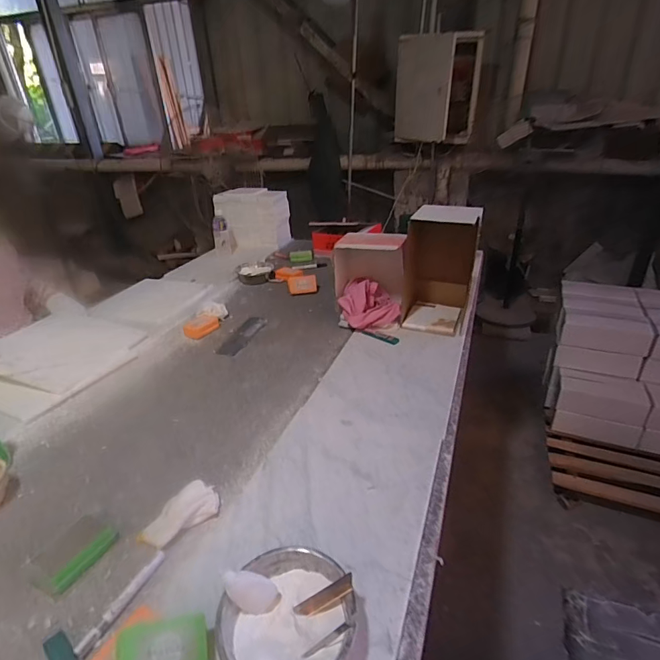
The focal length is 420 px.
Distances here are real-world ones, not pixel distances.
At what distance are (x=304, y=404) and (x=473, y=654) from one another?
84.8 centimetres

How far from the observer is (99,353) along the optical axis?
109.7cm

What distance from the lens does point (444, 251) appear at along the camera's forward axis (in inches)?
45.97

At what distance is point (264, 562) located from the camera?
0.563 meters

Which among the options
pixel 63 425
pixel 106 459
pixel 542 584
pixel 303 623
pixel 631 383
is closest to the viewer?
pixel 303 623

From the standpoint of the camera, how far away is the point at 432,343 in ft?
3.673

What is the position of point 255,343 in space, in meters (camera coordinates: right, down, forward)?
(-0.209, 0.037, 1.182)

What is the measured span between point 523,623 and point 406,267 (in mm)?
1088

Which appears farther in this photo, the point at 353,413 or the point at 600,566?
the point at 600,566

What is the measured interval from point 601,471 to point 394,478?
4.341ft

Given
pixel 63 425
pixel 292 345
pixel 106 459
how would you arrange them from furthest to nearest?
pixel 292 345, pixel 63 425, pixel 106 459

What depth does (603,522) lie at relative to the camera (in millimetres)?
1514

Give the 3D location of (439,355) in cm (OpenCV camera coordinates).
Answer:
(28.3, 6.5, 108.0)

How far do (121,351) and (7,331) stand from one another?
0.321m

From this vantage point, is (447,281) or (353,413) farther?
(447,281)

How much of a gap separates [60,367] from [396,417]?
0.825 meters

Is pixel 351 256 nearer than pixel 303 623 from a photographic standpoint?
No

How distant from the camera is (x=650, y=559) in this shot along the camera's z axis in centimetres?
141.3

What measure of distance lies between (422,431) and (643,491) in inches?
50.25

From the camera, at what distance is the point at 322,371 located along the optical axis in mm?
1037

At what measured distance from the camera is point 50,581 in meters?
0.593

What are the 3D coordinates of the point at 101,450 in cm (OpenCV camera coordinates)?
(-45.1, 23.8, 82.7)

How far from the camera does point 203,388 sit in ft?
3.285
